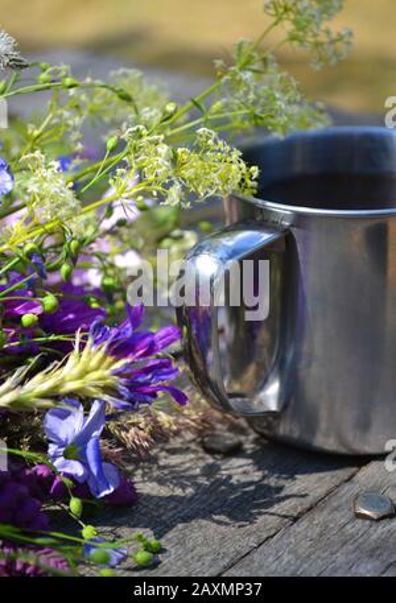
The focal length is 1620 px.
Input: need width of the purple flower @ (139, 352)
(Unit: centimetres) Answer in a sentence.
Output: From the image, the width of the purple flower @ (139, 352) is estimated at 3.0 centimetres.
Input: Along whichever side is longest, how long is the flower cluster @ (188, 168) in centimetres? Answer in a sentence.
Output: Taking its longest dimension, the flower cluster @ (188, 168) measures about 3.9 centimetres.
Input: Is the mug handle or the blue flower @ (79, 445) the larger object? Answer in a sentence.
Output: Physically, out of the mug handle and the blue flower @ (79, 445), the larger is the mug handle.
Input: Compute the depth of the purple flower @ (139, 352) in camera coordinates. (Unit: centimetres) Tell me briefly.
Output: The purple flower @ (139, 352) sits 50.6 centimetres from the camera.
